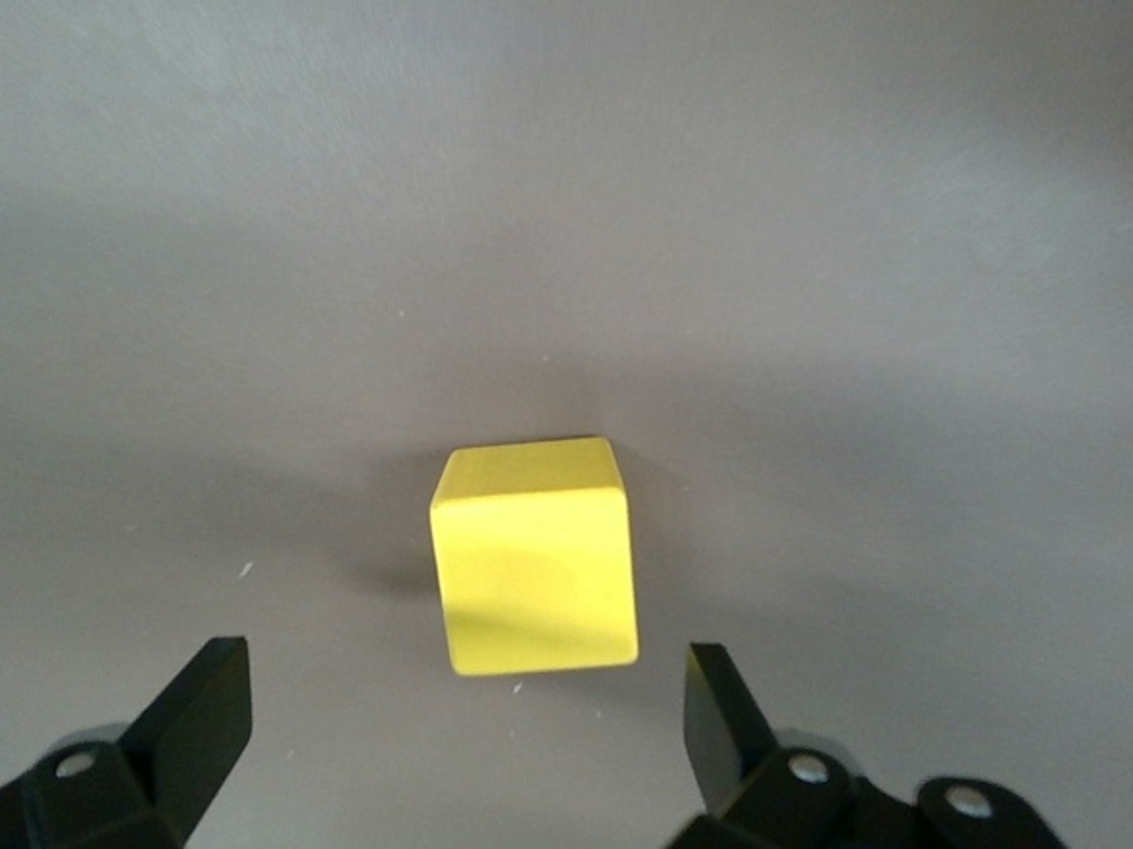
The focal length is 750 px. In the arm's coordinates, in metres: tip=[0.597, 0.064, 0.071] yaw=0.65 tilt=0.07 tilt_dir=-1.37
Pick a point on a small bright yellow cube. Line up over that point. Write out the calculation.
Small bright yellow cube: pixel (536, 554)
Where the gripper would land: (483, 603)
Error right in the image ≈ 0.013 m
Error up in the image ≈ 0.013 m
Image right, in the arm's axes = (cos(yaw), sin(yaw)) = (cos(0.65), sin(0.65)) = (0.796, 0.605)
Image up, in the arm's axes = (-sin(yaw), cos(yaw)) = (-0.605, 0.796)
Move = error right * image right + error up * image up = 0.013 * (0.796, 0.605) + 0.013 * (-0.605, 0.796) = (0.002, 0.018) m
Goal = tip + move = (0.597, 0.064) + (0.002, 0.018) = (0.599, 0.082) m
Length of the move = sqrt(0.002^2 + 0.018^2) = 0.018 m
Lined up before moving (within 0.02 m)? 0.018 < 0.02, so yes
